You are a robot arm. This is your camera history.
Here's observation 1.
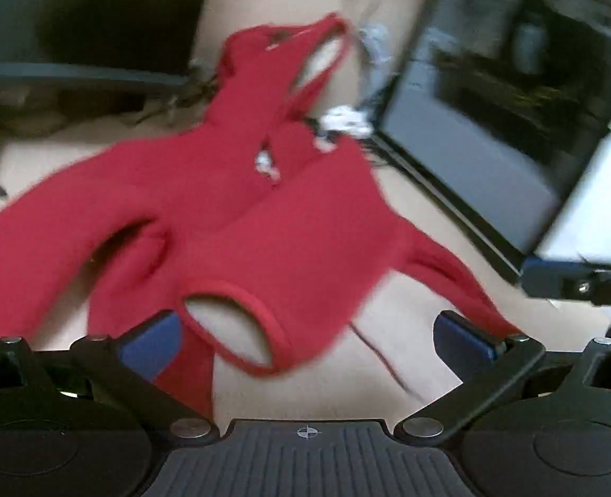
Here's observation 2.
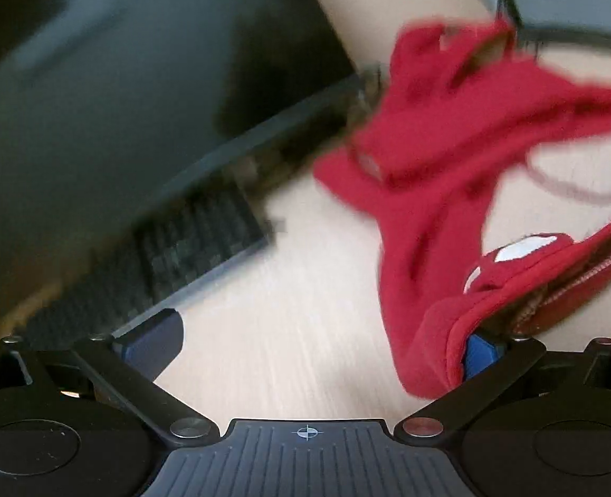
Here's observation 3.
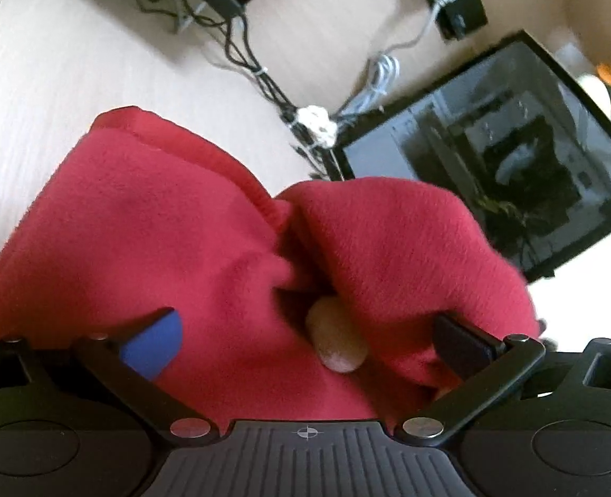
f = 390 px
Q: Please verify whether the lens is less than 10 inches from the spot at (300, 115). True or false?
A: false
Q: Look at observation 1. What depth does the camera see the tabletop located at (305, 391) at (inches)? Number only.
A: 10.9
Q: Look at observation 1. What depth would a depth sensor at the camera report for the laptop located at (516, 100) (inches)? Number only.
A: 17.5
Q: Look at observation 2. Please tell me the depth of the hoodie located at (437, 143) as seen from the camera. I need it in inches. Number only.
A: 14.3
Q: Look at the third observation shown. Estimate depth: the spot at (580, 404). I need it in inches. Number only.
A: 2.3
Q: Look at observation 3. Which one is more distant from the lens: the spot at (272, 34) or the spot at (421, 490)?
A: spot at (272, 34)
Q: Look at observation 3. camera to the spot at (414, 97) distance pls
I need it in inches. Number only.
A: 23.8
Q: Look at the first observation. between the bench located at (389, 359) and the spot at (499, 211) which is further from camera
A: spot at (499, 211)
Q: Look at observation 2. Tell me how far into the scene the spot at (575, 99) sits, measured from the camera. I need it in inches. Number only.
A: 12.4
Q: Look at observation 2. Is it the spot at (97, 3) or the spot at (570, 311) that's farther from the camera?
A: spot at (97, 3)
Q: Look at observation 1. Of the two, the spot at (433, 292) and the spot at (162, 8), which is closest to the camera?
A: spot at (162, 8)
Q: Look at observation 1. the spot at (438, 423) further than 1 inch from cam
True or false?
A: true
